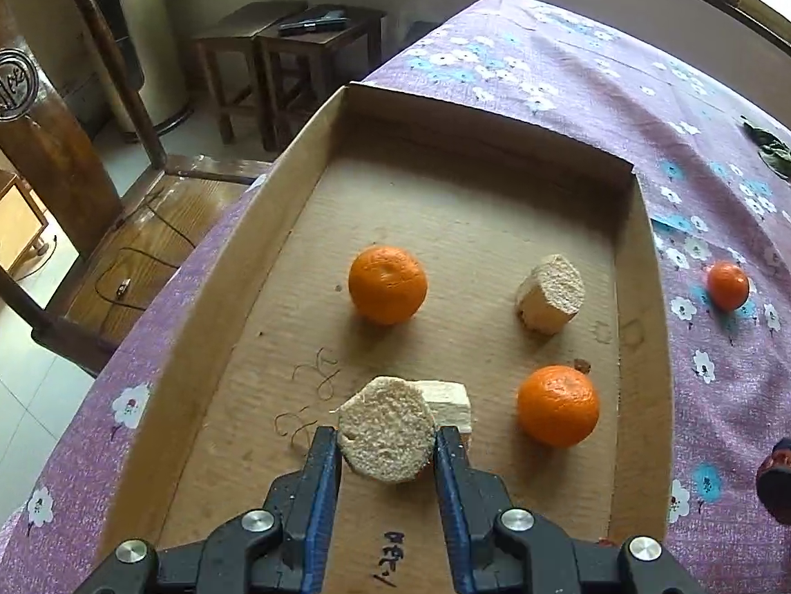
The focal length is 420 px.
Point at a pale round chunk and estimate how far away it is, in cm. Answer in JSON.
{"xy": [387, 424], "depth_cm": 11.3}
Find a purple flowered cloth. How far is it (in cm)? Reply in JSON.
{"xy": [682, 166], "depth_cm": 29.8}
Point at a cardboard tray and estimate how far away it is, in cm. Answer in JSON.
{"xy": [483, 193], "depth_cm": 25.4}
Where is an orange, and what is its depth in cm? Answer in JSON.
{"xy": [555, 403], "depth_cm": 15.9}
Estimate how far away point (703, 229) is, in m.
0.27
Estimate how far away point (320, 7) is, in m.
1.13
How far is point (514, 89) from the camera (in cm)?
34.1
